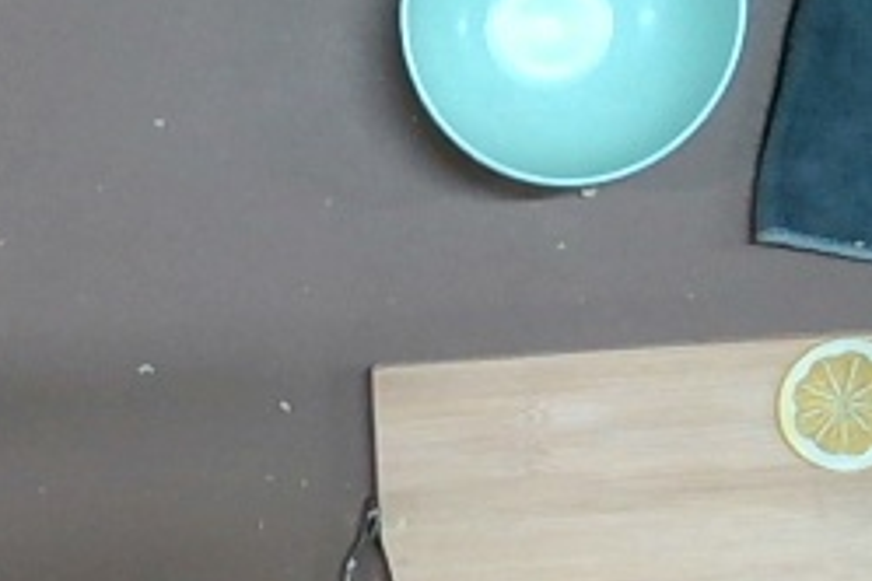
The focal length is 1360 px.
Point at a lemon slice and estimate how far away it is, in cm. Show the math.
Location: (845, 397)
Edges: (847, 337), (847, 470)
Apparent span = 470 - 337 = 133 px
Real span ~ 5.9 cm
Depth = focal length * real span / apparent span = 1360 * 5.9 / 133 = 60.3 cm
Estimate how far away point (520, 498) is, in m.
0.60
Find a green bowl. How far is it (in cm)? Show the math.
Location: (572, 5)
Edges: (400, 10), (744, 10)
Apparent span = 744 - 400 = 344 px
Real span ~ 13.5 cm
Depth = focal length * real span / apparent span = 1360 * 13.5 / 344 = 53.4 cm
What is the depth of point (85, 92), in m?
0.59
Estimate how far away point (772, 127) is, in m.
0.58
